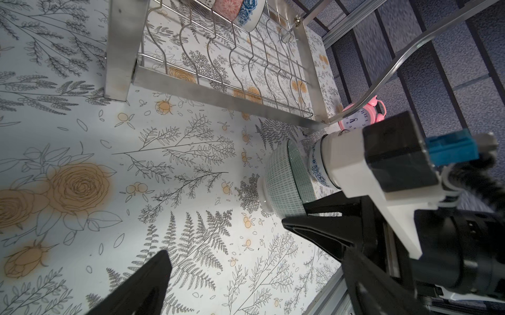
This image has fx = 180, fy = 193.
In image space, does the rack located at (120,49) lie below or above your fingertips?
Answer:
above
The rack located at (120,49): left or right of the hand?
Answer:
left
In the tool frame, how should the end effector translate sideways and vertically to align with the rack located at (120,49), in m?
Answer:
left 0.108 m; up 0.096 m
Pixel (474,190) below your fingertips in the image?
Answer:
no
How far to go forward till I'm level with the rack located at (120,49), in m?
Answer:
0.101 m
